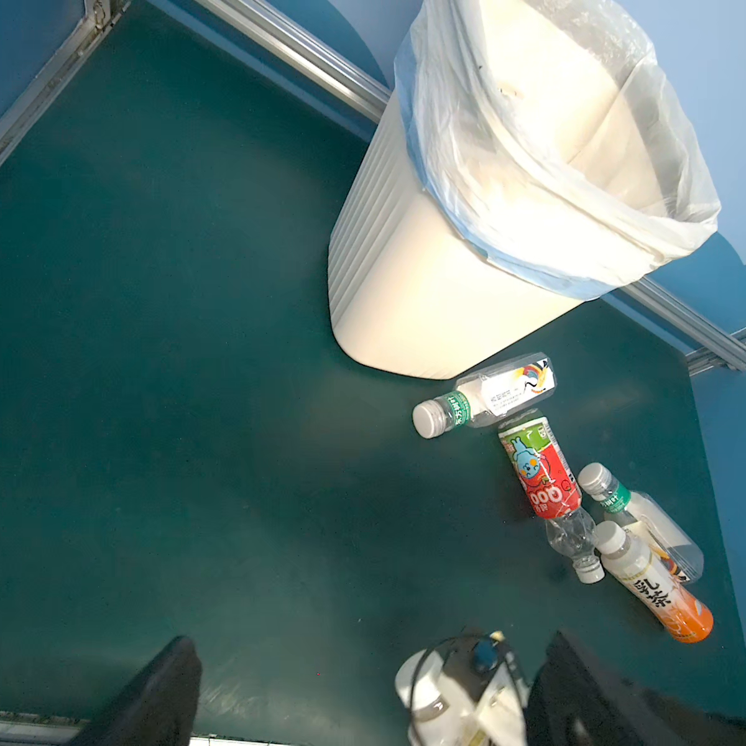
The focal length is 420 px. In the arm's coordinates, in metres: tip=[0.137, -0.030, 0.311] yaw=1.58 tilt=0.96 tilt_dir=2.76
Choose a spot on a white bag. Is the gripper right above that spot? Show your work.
White bag: at (556, 156)
Spot straight below the gripper: (198, 591)
Gap right in the image ≈ 0.141 m
Gap up in the image ≈ 0.239 m
Image right, in the arm's axes = (cos(yaw), sin(yaw)) = (cos(1.58), sin(1.58)) = (-0.009, 1.000)
Image up, in the arm's axes = (-sin(yaw), cos(yaw)) = (-1.000, -0.009)
Move = gap right · image right + gap up · image up = 0.141 · (-0.009, 1.000) + 0.239 · (-1.000, -0.009) = (-0.240, 0.139) m
New position = tip + move = (0.137, -0.030) + (-0.240, 0.139) = (-0.103, 0.109) m
Distance to move = √((-0.240)² + 0.139²) = 0.277 m
Lined up (within 0.02 m)? 0.277 ≥ 0.02, so no
